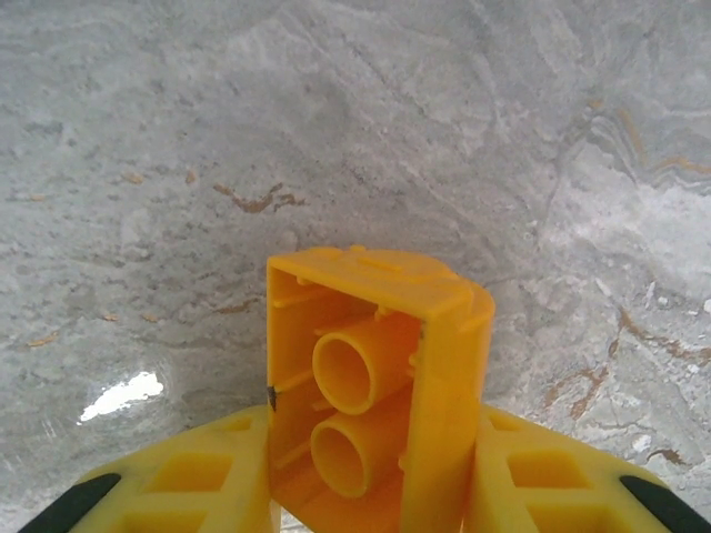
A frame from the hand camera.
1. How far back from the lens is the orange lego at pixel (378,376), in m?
About 0.064 meters.
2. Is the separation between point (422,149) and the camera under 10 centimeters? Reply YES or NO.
YES.
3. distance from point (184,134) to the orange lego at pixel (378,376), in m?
About 0.052 meters.
